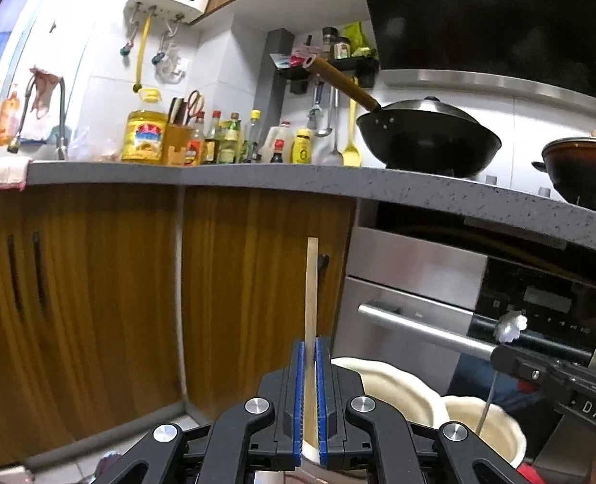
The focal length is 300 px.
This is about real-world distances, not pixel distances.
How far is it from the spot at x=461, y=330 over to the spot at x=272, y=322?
About 34cm, straight-line.
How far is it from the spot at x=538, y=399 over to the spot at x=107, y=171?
About 91cm, straight-line.
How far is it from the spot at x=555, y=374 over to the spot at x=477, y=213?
About 23cm, straight-line.
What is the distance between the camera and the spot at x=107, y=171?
Around 52cm.
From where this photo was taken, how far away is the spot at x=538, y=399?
Close to 31cm.
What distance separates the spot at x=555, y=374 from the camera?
11cm or so.
